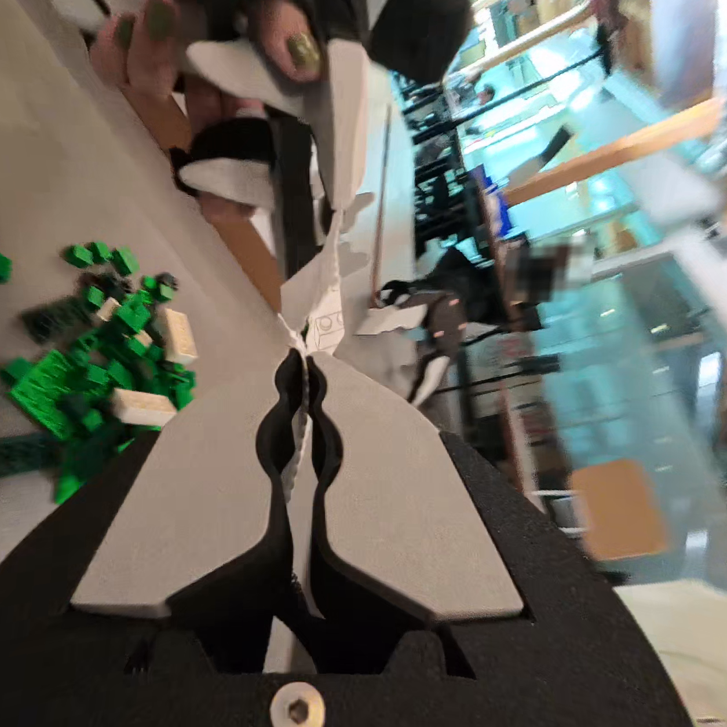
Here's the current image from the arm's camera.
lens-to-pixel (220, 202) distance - 212 mm
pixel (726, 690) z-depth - 268 mm
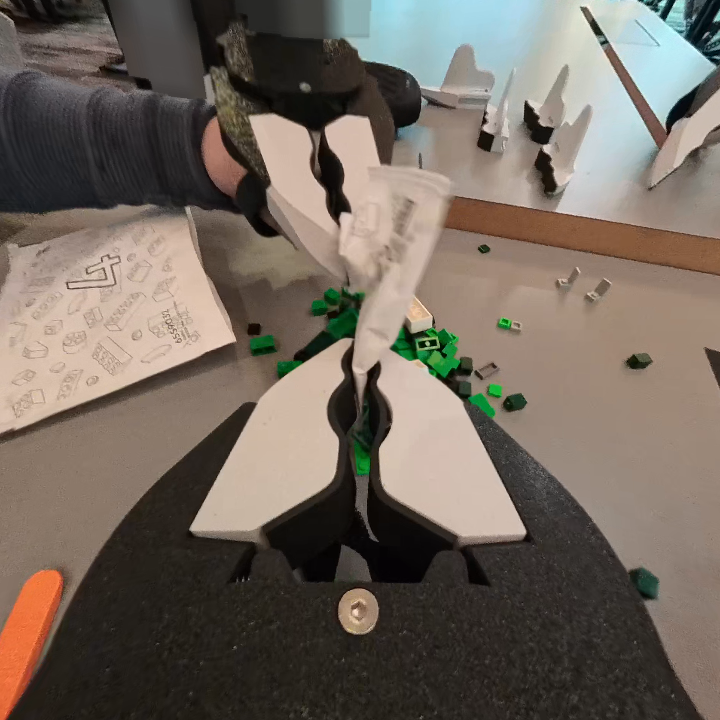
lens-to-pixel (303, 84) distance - 180 mm
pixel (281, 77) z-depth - 178 mm
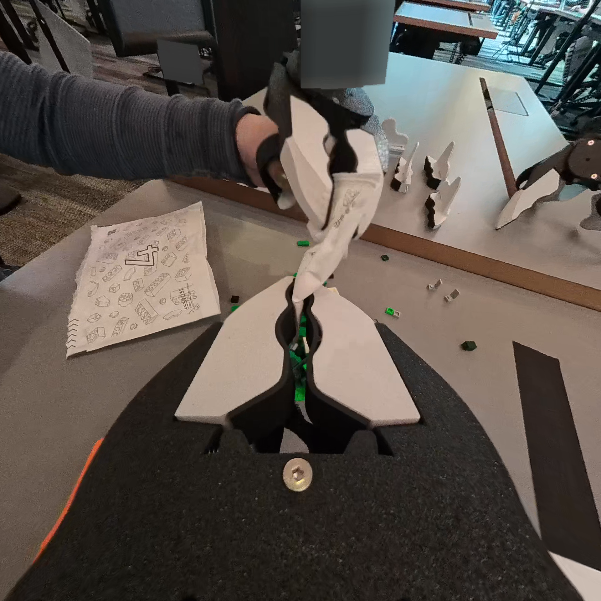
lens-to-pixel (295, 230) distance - 379 mm
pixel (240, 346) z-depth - 84 mm
